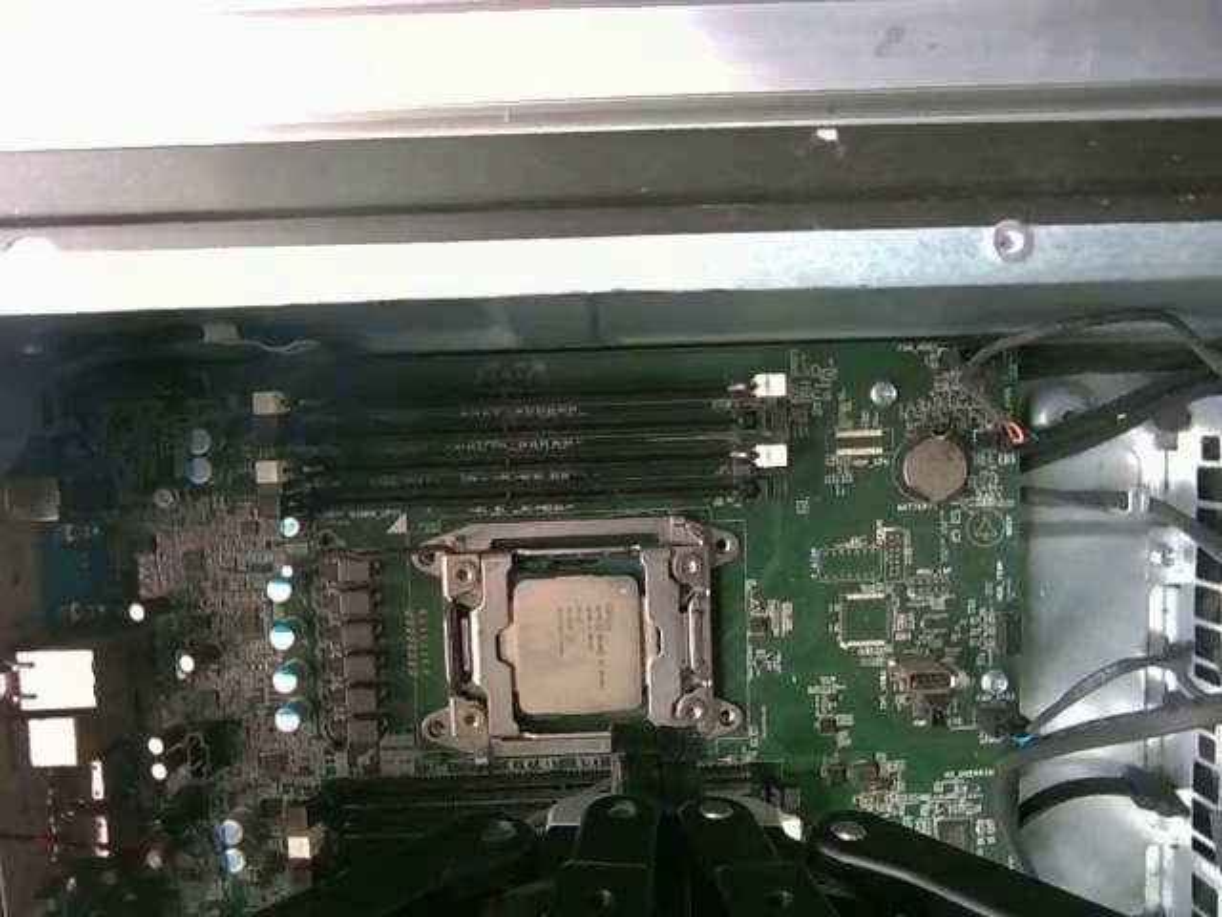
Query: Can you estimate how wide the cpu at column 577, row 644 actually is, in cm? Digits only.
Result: 4.5
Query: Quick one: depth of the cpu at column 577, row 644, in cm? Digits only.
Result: 23.8
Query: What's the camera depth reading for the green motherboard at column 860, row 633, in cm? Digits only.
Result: 24.7
